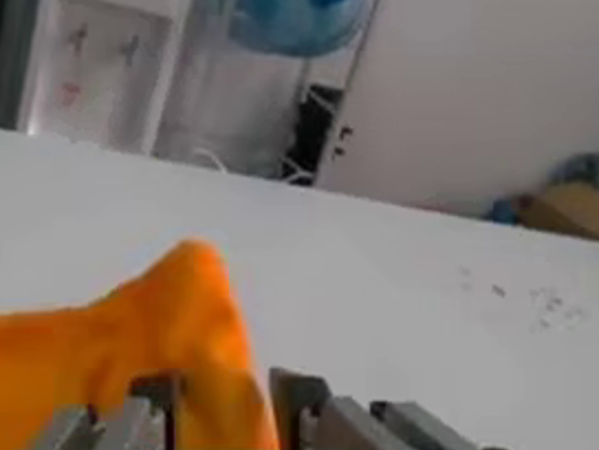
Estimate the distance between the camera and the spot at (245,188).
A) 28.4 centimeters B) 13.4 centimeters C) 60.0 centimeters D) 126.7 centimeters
C
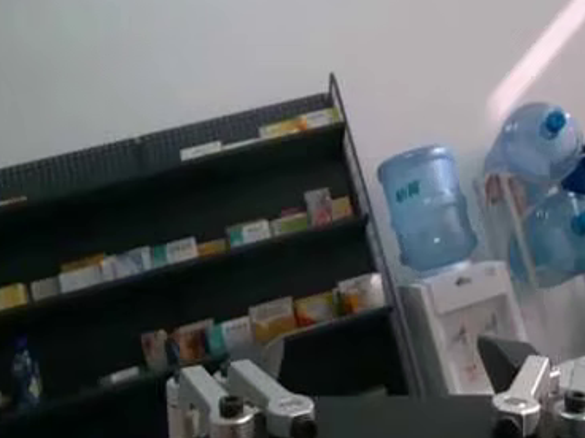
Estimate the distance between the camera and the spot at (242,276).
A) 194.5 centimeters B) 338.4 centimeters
A
